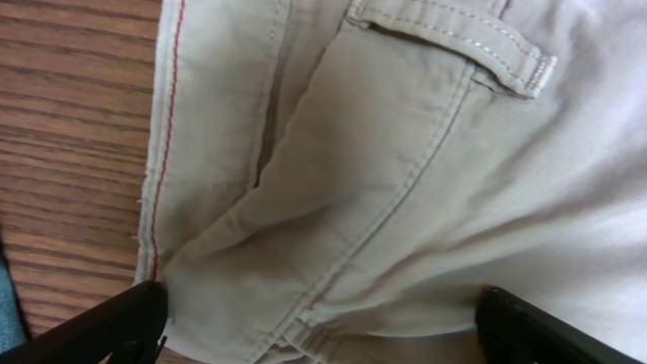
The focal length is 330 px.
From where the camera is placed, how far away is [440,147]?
9.8cm

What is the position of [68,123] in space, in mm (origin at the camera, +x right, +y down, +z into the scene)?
(-89, -21, 115)

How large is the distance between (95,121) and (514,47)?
0.448 feet

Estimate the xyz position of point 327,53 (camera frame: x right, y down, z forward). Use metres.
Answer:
(0.001, -0.038, 0.099)

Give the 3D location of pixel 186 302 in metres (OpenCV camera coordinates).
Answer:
(-0.043, 0.038, 0.105)

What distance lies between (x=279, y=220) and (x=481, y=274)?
0.066m

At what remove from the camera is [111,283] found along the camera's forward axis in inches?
4.95

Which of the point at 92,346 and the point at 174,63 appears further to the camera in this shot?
the point at 174,63

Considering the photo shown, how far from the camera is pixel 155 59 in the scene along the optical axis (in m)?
0.106

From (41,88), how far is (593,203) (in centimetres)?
18.4

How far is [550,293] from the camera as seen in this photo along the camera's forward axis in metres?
0.104

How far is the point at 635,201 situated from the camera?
0.323 ft

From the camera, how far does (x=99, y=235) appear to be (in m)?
0.122

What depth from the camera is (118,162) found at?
0.116 metres

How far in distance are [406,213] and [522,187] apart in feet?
0.118

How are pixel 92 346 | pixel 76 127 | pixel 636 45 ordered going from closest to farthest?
pixel 92 346 < pixel 636 45 < pixel 76 127

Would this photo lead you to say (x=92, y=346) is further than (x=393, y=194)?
No

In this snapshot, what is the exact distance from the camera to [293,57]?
10.3cm

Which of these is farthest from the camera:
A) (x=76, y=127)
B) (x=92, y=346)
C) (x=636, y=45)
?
(x=76, y=127)

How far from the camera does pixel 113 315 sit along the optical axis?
7.2cm

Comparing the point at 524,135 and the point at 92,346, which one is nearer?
the point at 92,346

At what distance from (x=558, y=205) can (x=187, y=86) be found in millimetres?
121

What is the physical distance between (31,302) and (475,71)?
182 millimetres
